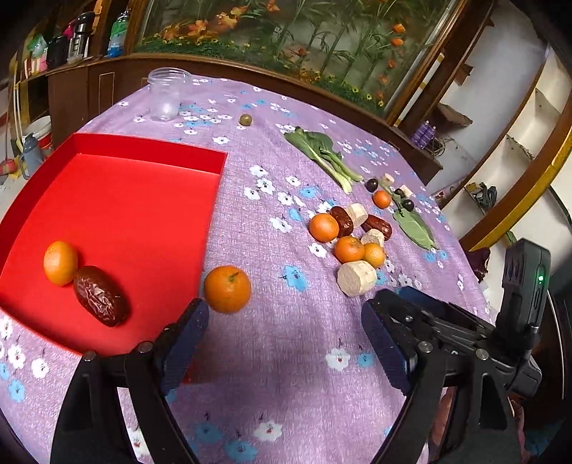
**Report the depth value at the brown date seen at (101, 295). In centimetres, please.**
10.6 centimetres

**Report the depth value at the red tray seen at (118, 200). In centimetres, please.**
18.0 centimetres

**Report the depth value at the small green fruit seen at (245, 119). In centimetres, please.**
36.4 centimetres

